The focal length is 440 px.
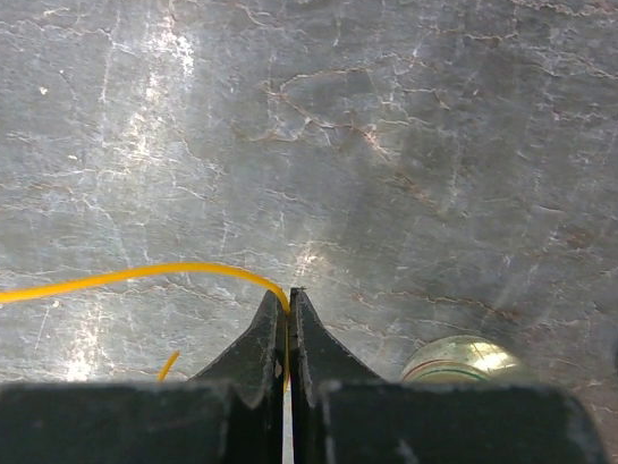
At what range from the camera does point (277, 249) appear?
187 millimetres

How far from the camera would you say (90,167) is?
0.175m

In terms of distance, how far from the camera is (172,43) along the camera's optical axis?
0.157 meters

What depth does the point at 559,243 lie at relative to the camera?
0.182 m

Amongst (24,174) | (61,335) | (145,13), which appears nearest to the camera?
(145,13)

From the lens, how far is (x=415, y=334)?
0.660 ft

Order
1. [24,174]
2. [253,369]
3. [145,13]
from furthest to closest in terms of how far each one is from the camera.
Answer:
1. [24,174]
2. [145,13]
3. [253,369]

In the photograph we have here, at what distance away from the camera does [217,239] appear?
18.6 centimetres

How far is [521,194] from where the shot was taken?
0.574ft

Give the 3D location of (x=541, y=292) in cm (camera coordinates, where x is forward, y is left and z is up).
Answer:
(19.1, -9.9, -2.6)

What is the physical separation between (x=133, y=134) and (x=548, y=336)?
0.645ft

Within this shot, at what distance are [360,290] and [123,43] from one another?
0.133 metres

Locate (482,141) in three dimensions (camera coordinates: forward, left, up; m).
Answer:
(0.167, -0.064, 0.034)

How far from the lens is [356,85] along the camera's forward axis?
16.1 cm

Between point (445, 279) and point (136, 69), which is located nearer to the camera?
point (136, 69)

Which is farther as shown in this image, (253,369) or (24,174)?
(24,174)

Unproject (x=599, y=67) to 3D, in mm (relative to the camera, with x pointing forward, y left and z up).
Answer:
(157, -100, 56)

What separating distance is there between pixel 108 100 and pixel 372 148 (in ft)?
0.332

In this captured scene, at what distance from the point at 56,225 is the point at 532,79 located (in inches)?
7.69

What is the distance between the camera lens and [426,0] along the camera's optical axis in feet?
0.493

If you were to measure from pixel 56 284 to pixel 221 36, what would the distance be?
0.132m

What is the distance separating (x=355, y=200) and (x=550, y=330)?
0.107m
